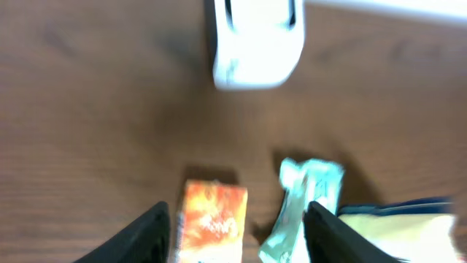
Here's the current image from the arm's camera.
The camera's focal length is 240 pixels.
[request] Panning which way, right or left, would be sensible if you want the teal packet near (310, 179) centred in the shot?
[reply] right
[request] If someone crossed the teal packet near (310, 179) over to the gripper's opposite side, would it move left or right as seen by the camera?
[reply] left
